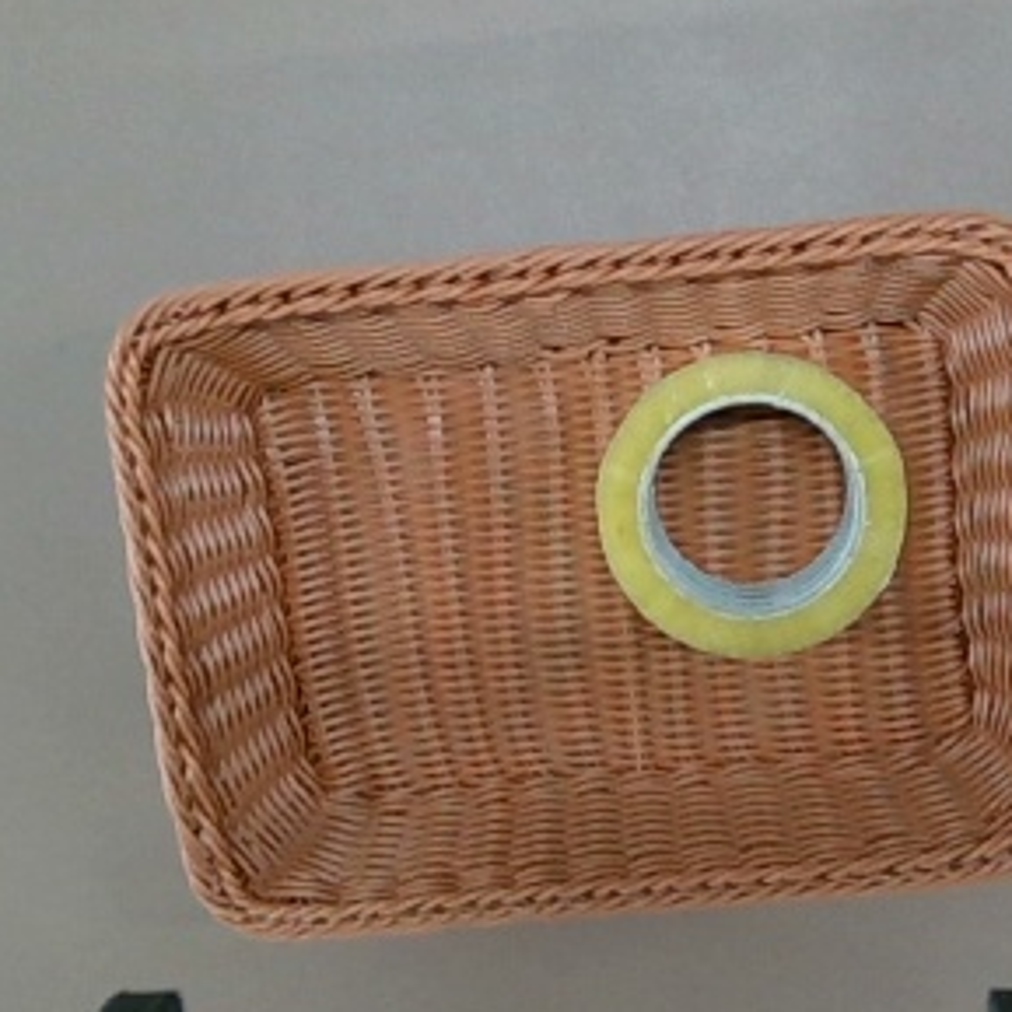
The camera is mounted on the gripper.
range the brown basket seen at (428, 723) to the tape seen at (730, 618): 0.15 meters.
the tape seen at (730, 618) width across: 0.11 meters.
